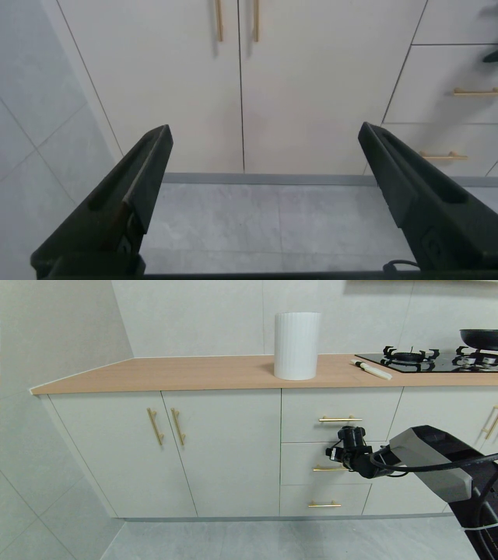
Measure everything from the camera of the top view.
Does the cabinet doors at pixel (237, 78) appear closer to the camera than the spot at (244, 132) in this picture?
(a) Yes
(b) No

a

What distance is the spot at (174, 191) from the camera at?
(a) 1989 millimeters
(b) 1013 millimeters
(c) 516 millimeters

b

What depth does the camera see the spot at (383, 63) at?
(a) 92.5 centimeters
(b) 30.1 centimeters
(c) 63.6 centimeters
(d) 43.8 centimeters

c

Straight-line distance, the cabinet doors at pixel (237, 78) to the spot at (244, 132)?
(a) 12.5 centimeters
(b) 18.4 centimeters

b

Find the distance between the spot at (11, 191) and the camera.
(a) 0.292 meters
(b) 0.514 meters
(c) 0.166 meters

b

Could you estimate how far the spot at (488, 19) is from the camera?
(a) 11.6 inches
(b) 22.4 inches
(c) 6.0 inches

b

